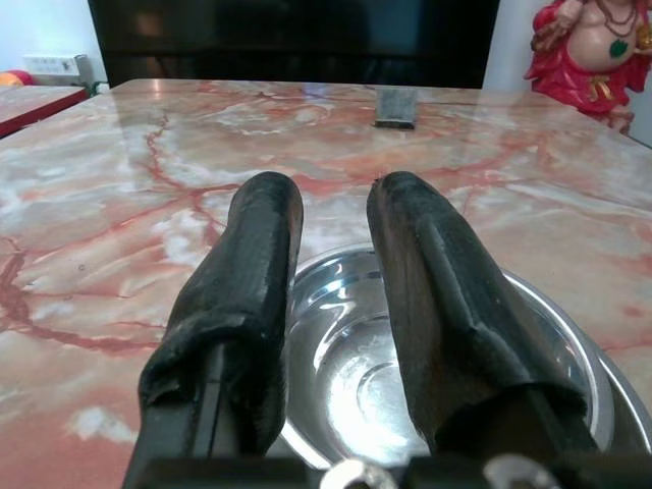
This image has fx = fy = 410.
Query: In the actual world, the spot at pixel column 96, row 293 is how far from the spot at pixel column 393, row 395?
Result: 20.5 cm
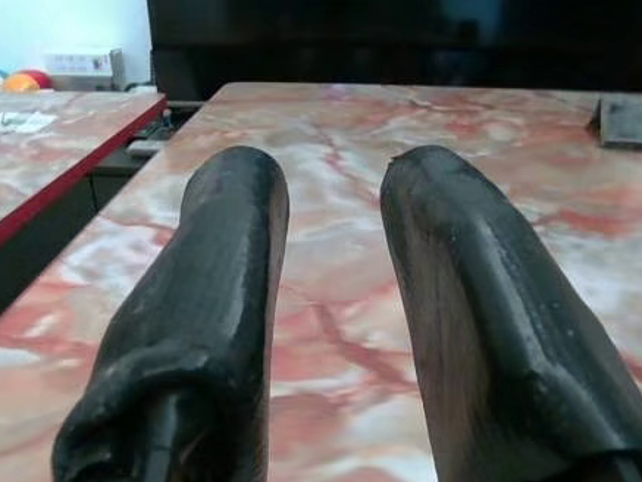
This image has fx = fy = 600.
Query: In the actual world, the spot at pixel column 72, row 106 is how far from the spot at pixel column 157, row 274?
Result: 91.1 cm
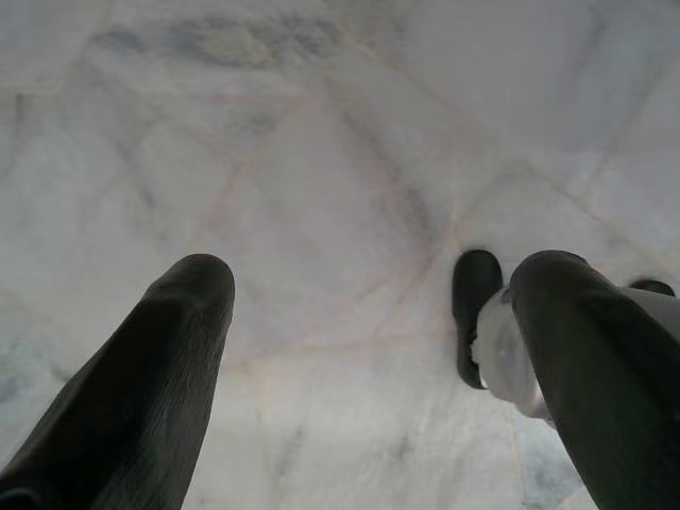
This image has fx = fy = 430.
Query: In the actual world, the spot at pixel column 284, row 152 is how far from the spot at pixel column 358, row 459?
Result: 44.3 cm
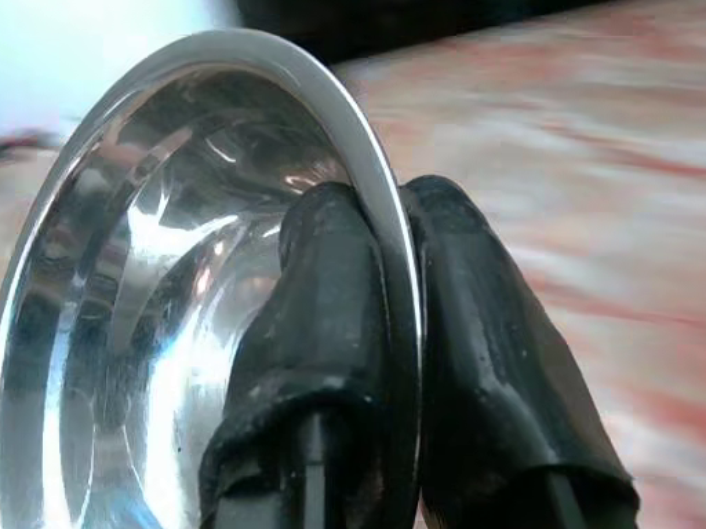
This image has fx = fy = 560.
Query: In the actual world, the spot at pixel column 146, row 382 is how far from the spot at pixel column 66, row 492?
Result: 3.5 cm
